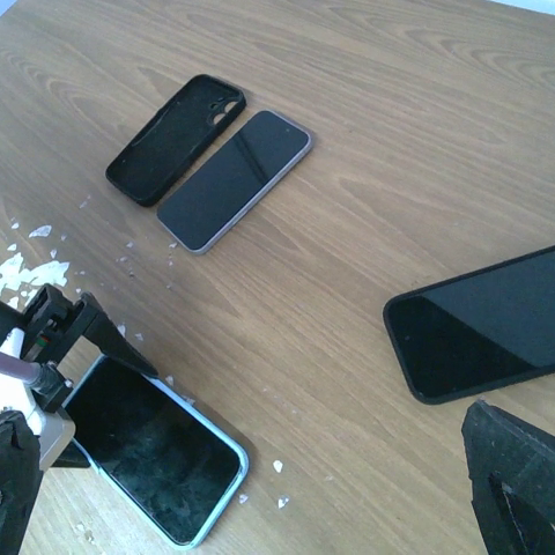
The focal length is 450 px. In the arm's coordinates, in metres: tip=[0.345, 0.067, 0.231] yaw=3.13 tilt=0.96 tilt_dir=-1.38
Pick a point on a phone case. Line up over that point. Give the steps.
Phone case: at (186, 124)
Where the gripper would land: (350, 483)
Gap right in the image ≈ -0.126 m
Gap up in the image ≈ 0.334 m
Image right, in the arm's axes = (cos(yaw), sin(yaw)) = (cos(3.13), sin(3.13)) = (-1.000, 0.012)
Image up, in the arm's axes = (-sin(yaw), cos(yaw)) = (-0.012, -1.000)
Move = gap right * image right + gap up * image up = -0.126 * (-1.000, 0.012) + 0.334 * (-0.012, -1.000) = (0.122, -0.336) m
Target = tip + move = (0.345, 0.067) + (0.122, -0.336) = (0.467, -0.269) m
Length of the move = sqrt(0.122^2 + (-0.336)^2) = 0.357 m
Already lined up (within 0.02 m)? 0.357 >= 0.02, so no
